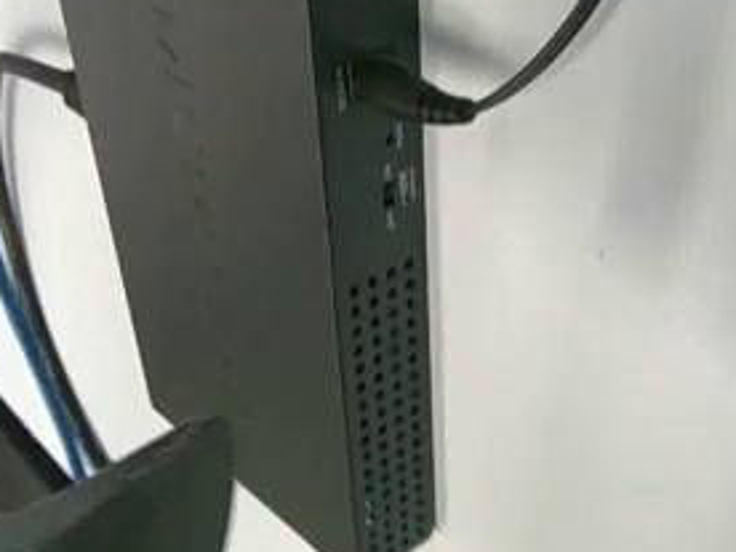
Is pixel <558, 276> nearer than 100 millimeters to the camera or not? No.
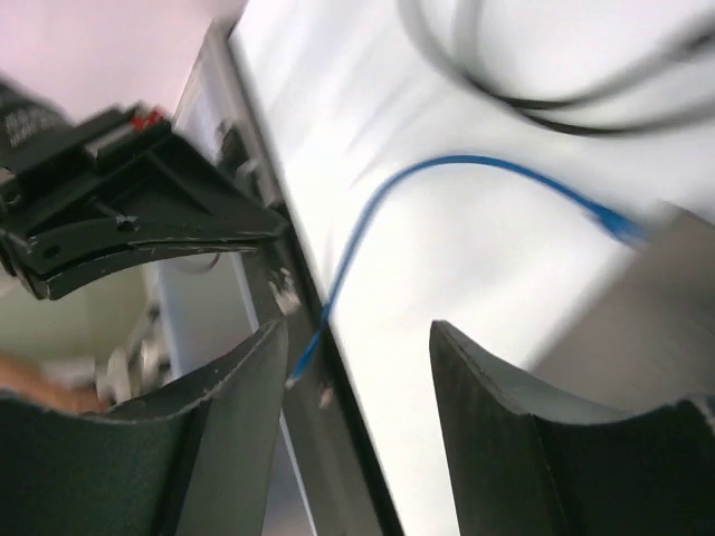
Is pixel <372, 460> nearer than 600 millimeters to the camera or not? Yes.
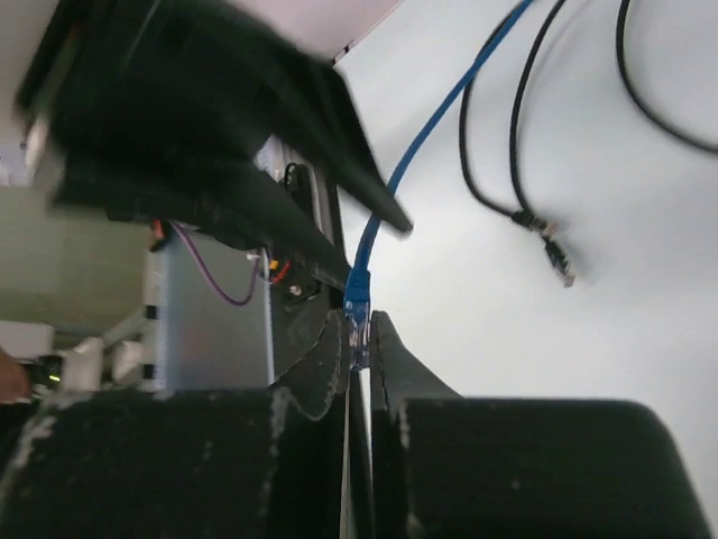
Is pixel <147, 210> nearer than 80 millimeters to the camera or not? No.
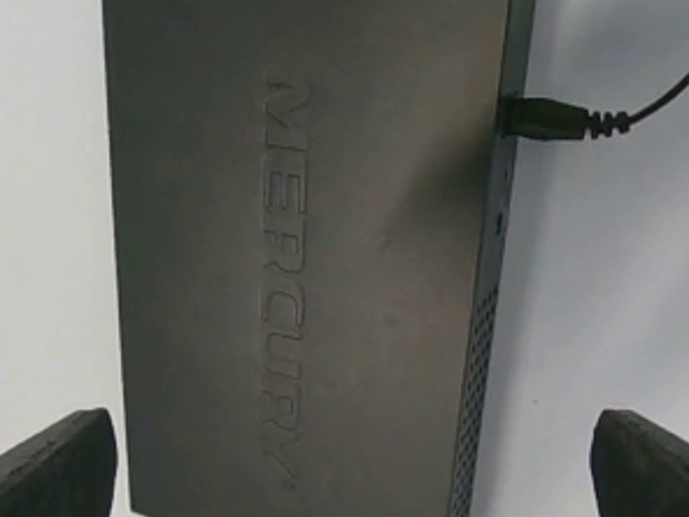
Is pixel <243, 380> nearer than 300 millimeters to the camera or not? Yes.
